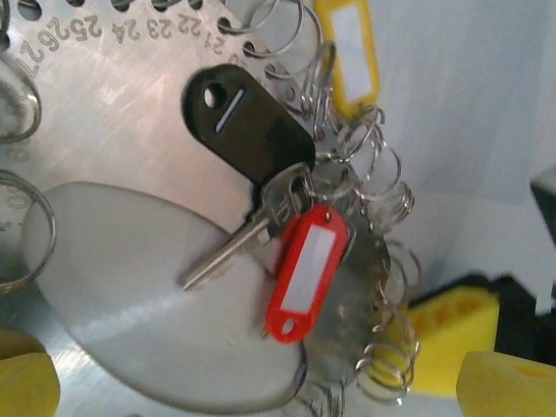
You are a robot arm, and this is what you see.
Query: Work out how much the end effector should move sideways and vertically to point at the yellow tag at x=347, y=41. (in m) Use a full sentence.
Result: Lining the jaws up with the yellow tag at x=347, y=41 requires a translation of 0.031 metres to the right and 0.069 metres up.
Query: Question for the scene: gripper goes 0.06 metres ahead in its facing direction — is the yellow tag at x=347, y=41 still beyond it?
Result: Yes
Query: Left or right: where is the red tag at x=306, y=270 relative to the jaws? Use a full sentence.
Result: Aligning the TCP with the red tag at x=306, y=270 requires a shift to the right.
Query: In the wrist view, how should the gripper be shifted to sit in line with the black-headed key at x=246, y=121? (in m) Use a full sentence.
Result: In the plane perpendicular to the gripper's axis, the tool must move to align with the black-headed key at x=246, y=121 by 0.003 metres to the left and 0.048 metres up.
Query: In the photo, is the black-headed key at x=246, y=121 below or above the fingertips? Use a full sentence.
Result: The black-headed key at x=246, y=121 appears above the fingertips in the photo.
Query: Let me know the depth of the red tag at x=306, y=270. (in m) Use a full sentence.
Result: The camera depth at the red tag at x=306, y=270 is 0.136 metres.
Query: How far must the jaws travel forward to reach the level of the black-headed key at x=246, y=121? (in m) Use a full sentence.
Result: For the fingertips to be even with the black-headed key at x=246, y=121, the arm must advance 0.047 metres.
